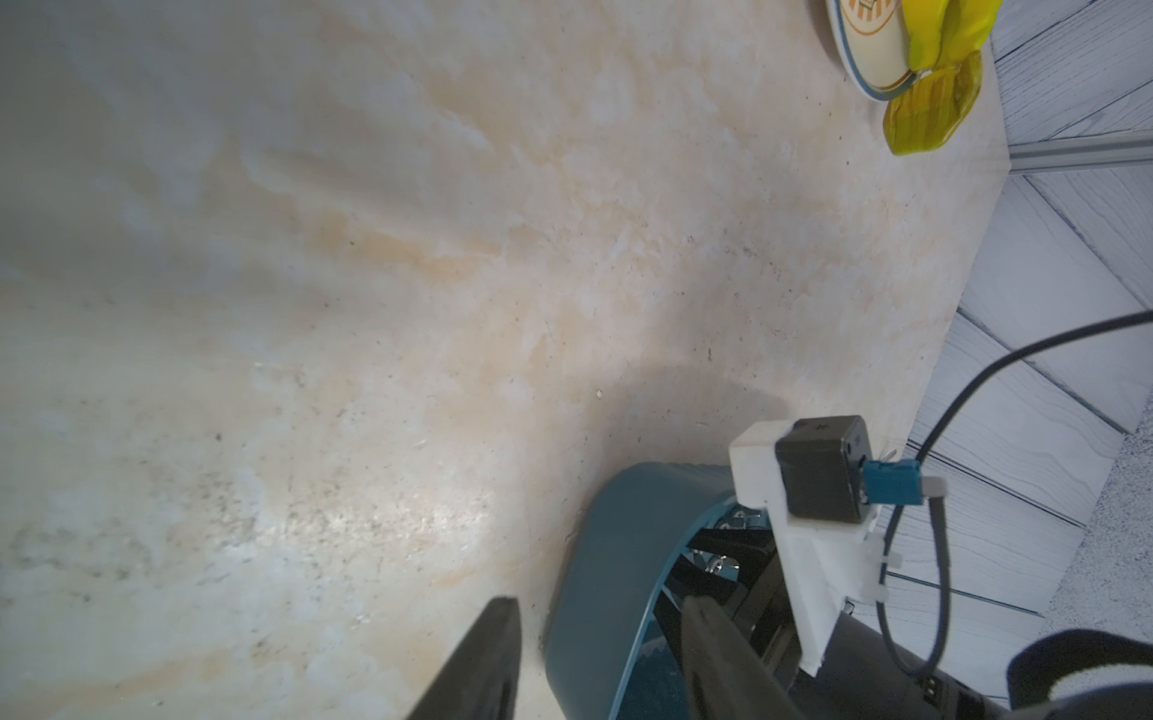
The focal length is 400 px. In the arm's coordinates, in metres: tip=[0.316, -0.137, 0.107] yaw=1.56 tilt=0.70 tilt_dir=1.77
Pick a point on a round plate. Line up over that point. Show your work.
Round plate: pixel (871, 33)
Spot straight below the gripper: (441, 446)
Offset right in the image ≈ 0.287 m
Offset up in the image ≈ 0.185 m
Image right, in the arm's axes = (cos(yaw), sin(yaw)) = (cos(1.56), sin(1.56)) = (0.011, 1.000)
Image up, in the arm's axes = (-sin(yaw), cos(yaw)) = (-1.000, 0.011)
Move = offset right × image right + offset up × image up = 0.287 × (0.011, 1.000) + 0.185 × (-1.000, 0.011) = (-0.182, 0.289) m
Target = tip + move = (0.316, -0.137) + (-0.182, 0.289) = (0.134, 0.152) m
Length of the move = √((-0.182)² + 0.289²) = 0.342 m
Lined up before the move (within 0.02 m)? 0.342 ≥ 0.02, so no
